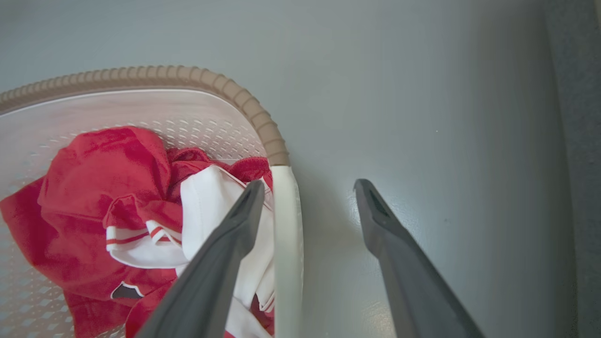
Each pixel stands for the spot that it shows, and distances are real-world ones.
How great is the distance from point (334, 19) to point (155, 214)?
0.291 metres

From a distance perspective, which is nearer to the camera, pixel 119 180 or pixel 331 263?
pixel 119 180

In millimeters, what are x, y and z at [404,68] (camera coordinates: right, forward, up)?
(118, 258, 113)

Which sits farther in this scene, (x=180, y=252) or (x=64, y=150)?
(x=64, y=150)

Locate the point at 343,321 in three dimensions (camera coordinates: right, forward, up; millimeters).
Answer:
(44, 224, -150)

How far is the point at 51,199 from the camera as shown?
0.590 ft

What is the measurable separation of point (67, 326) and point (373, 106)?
378mm

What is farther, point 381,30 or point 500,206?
point 381,30

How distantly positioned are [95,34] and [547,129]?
0.627 metres

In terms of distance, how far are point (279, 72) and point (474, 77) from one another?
0.715 feet

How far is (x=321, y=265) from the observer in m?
0.235

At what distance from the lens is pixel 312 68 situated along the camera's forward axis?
0.913 ft

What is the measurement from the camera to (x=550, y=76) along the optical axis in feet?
0.683

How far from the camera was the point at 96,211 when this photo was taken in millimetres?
179

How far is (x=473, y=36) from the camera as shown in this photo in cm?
24.9

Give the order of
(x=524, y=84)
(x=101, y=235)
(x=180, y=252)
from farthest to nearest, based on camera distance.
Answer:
(x=524, y=84) > (x=101, y=235) > (x=180, y=252)

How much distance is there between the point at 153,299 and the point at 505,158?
1.165ft

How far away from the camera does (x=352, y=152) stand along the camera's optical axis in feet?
0.823

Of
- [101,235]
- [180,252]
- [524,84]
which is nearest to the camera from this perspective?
[180,252]

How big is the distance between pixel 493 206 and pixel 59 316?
428 mm

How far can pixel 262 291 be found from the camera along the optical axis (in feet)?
0.619

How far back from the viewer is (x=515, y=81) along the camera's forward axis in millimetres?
231

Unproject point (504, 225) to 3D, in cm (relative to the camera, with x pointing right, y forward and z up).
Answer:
(19.2, 21.0, -5.3)
